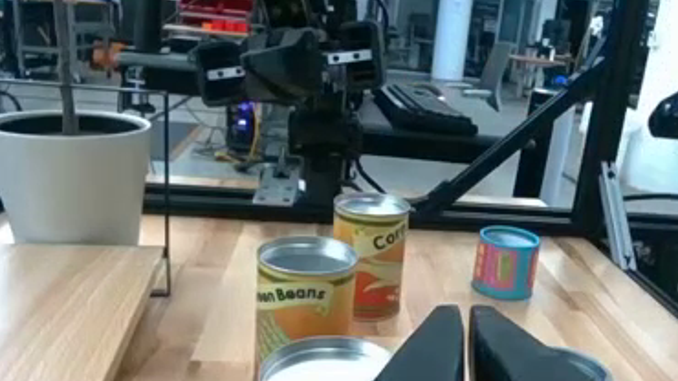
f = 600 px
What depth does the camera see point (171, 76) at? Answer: Its depth is about 117 centimeters.
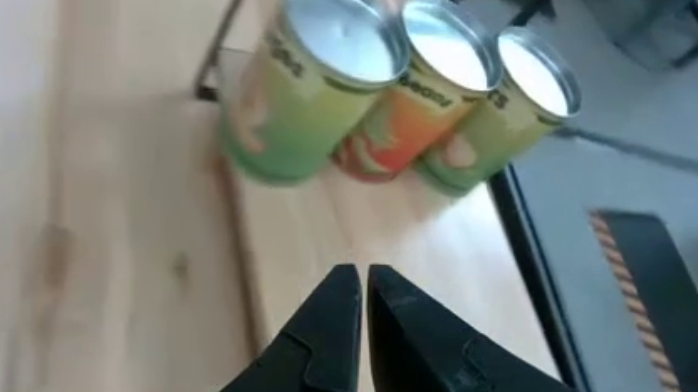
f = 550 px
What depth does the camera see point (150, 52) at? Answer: Its depth is about 37 centimeters.
